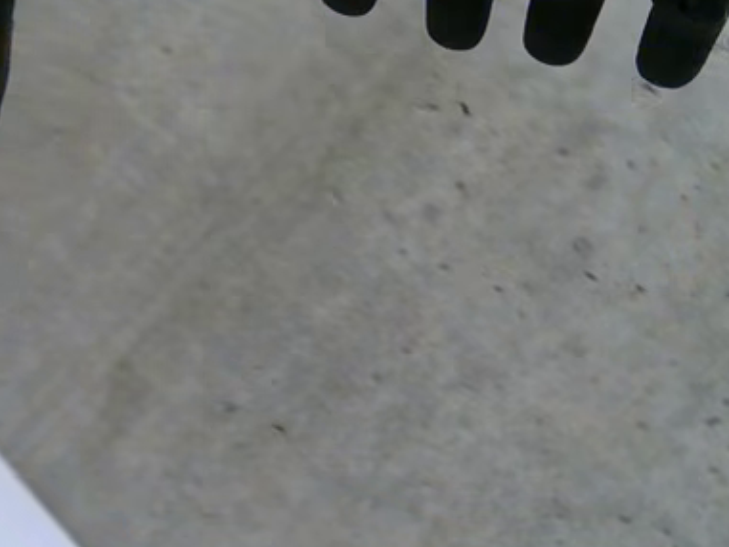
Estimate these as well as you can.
the point at 362,35 depth value	57.5 cm.
the point at 266,291 depth from viewpoint	54.9 cm.
the point at 119,425 distance from lens	54.6 cm.
camera depth of the point at 705,488	48.4 cm.
distance from the point at 266,291 to the point at 125,322	11.2 cm.
